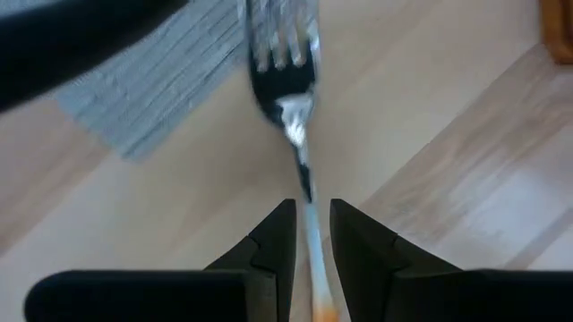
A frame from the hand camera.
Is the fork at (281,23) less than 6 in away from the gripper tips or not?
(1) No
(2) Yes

(2)

